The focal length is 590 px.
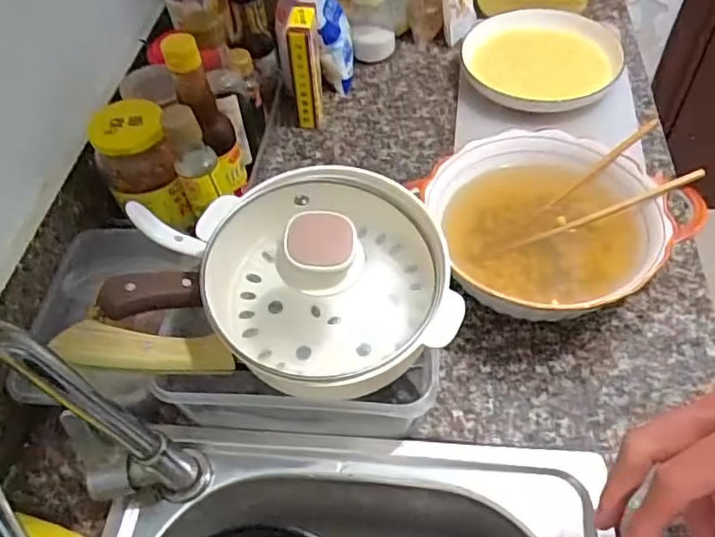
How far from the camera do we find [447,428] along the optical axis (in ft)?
1.52

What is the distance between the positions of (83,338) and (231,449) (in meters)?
0.14

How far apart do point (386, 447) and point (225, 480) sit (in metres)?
0.13

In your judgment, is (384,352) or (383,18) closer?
(384,352)

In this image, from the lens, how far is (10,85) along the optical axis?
2.483 feet

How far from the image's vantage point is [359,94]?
2.387ft

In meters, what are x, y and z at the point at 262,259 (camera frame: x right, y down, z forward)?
(-0.076, -0.007, 0.474)

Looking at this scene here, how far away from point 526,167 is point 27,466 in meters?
0.50

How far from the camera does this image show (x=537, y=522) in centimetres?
41.8

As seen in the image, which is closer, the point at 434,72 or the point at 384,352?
the point at 384,352

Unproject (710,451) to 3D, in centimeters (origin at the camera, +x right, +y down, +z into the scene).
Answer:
(15.8, 8.2, 26.1)

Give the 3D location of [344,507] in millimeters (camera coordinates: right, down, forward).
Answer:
(-11, 201, 494)

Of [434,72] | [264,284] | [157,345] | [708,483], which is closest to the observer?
[708,483]

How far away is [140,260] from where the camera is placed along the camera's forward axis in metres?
0.55

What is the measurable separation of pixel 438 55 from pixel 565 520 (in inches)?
22.84

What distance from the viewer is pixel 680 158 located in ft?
5.34

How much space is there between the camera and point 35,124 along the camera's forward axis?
0.80 m

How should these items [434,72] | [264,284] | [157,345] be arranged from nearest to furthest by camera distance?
[157,345], [264,284], [434,72]

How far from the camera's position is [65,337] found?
405mm

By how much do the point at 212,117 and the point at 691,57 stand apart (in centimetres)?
127.6

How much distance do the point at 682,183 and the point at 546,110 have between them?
0.683ft

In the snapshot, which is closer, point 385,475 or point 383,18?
point 385,475

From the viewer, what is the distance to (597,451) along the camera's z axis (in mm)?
443
